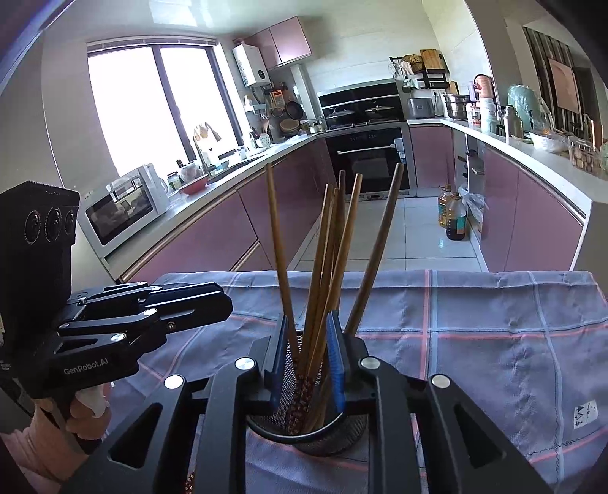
Input: From where this photo was taken, how far away is point 164,349 in feet?
Output: Its depth is about 1.0 feet.
Input: Measure the straight-line distance from point 280,360 to point 171,88. [feet]
Output: Estimated: 6.8 feet.
Input: How far is point 171,88 from where the picture was taken in feet?
Output: Its depth is about 4.0 feet.
Input: distance from camera to point 299,75 in feet?
Output: I'd estimate 6.7 feet.
Input: Find the distance between point 228,361 and the camera. [feet]
Output: I'd say 0.9 feet.
